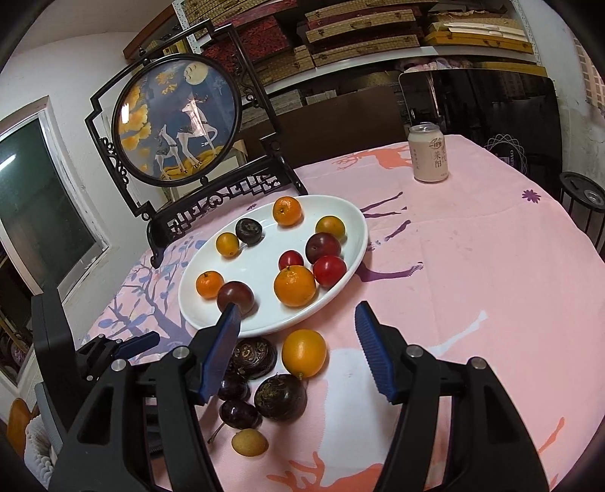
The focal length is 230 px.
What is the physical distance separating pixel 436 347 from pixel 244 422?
0.159 metres

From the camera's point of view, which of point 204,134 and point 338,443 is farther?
point 204,134

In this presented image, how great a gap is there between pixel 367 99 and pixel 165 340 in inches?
45.26

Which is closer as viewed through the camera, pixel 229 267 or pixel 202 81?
pixel 229 267

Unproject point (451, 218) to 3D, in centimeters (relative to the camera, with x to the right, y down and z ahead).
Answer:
(19.3, -3.7, 24.9)

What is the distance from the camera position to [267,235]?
0.368 m

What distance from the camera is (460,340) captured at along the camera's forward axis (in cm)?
13.9

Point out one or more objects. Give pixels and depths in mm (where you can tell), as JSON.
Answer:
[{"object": "white plate", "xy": [340, 280], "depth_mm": 197}, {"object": "pink patterned cloth", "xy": [473, 265], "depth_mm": 184}, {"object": "large dark plum", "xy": [235, 297]}, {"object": "orange fruit", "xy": [303, 353], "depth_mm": 163}, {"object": "drink can", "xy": [429, 152], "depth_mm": 303}]

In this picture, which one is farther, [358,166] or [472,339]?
[358,166]

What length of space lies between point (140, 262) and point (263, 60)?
1053mm

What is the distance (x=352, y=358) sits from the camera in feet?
0.565

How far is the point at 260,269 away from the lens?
1.001ft

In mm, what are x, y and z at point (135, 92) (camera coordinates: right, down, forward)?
(-360, -338, 329)

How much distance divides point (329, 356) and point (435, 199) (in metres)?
0.261

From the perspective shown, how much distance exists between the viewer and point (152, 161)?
41.9cm

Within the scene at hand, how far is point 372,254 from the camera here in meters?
0.258

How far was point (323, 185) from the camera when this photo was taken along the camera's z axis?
0.469m

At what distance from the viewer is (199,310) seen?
10.25 inches
